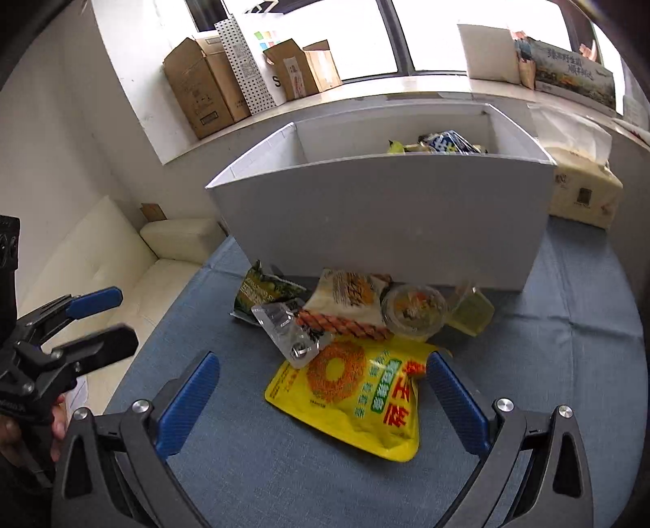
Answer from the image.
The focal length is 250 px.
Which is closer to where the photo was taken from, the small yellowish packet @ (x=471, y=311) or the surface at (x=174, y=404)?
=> the surface at (x=174, y=404)
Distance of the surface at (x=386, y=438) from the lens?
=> 12.2 cm
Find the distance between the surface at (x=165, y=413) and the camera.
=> 6.2 cm
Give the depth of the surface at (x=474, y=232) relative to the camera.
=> 15.0 cm
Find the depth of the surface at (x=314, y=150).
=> 34.9 cm
